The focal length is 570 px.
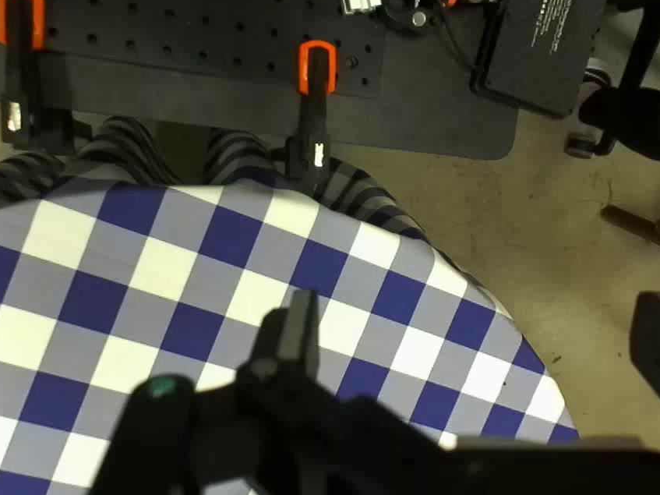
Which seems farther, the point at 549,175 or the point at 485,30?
the point at 549,175

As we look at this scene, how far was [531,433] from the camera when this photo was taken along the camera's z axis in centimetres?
57.6

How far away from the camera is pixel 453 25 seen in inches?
19.37

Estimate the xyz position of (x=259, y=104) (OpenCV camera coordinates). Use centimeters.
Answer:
(-5.8, -11.8, 47.5)

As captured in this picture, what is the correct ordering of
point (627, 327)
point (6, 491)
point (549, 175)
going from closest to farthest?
point (6, 491) → point (549, 175) → point (627, 327)

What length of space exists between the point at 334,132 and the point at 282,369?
398mm

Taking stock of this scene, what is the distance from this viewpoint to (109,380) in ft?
1.569

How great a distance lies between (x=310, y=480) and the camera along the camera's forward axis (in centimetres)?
9.7

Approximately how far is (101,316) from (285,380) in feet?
1.303

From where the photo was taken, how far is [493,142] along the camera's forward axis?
0.526 m

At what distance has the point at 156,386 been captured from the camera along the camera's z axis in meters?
0.107

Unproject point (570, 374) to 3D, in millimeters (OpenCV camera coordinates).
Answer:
(633, 334, 1467)

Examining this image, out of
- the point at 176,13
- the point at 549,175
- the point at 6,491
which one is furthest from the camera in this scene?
the point at 549,175

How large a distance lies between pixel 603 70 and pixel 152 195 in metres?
1.150

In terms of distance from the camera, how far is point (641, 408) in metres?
1.535

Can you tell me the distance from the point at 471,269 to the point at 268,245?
3.127ft

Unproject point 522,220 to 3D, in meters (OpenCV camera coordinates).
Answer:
(0.465, -0.064, 1.354)

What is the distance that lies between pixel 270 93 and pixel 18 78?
179mm

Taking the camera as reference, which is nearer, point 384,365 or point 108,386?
point 108,386

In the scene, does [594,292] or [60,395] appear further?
[594,292]

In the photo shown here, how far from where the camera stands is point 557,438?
0.583m

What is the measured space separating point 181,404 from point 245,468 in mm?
22

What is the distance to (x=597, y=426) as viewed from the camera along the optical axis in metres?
1.520
